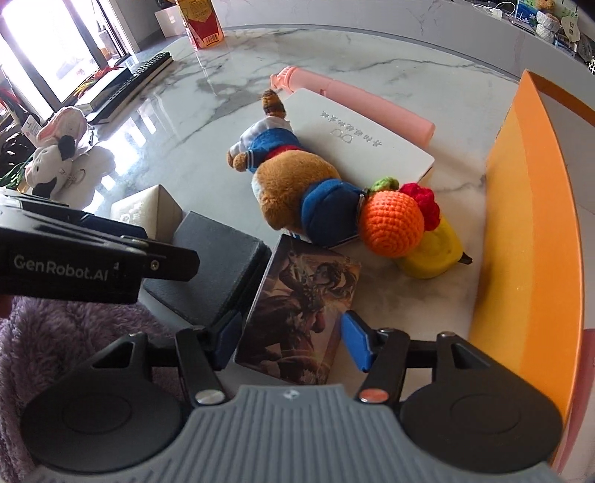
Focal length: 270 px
Q1. If I'm looking through this camera, how far away is the picture-printed card box @ (301, 308) (millimeters)?
A1. The picture-printed card box @ (301, 308) lies at roughly 140 millimetres from the camera.

Q2. If I'm looking through this camera, how far away is pixel (128, 354) (millimeters)?
A2. Pixel (128, 354) lies at roughly 72 millimetres from the camera.

Q3. If I'm looking through this camera, how far away is pixel (274, 96) (millimeters)?
A3. Pixel (274, 96) lies at roughly 210 millimetres from the camera.

Q4. If I'm looking through this camera, how far away is pixel (93, 224) (millimeters)?
A4. Pixel (93, 224) lies at roughly 135 millimetres from the camera.

Q5. If I'm looking through this camera, how far away is pixel (398, 221) (millimeters)?
A5. Pixel (398, 221) lies at roughly 147 millimetres from the camera.

Q6. If I'm looking through this camera, how far away is pixel (419, 250) (millimeters)?
A6. Pixel (419, 250) lies at roughly 173 millimetres from the camera.

Q7. In terms of distance to the camera, which is greater: pixel (203, 193) or pixel (345, 226)?
A7. Measured from the camera, the farther of pixel (203, 193) and pixel (345, 226) is pixel (203, 193).

